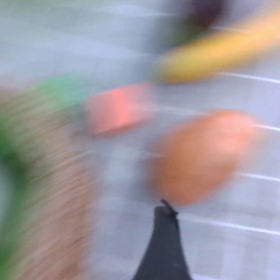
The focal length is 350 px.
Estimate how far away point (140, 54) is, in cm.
36.7
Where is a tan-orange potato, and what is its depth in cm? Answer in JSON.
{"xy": [200, 156], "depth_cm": 26.8}
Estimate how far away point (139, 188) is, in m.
0.328
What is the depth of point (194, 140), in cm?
27.2
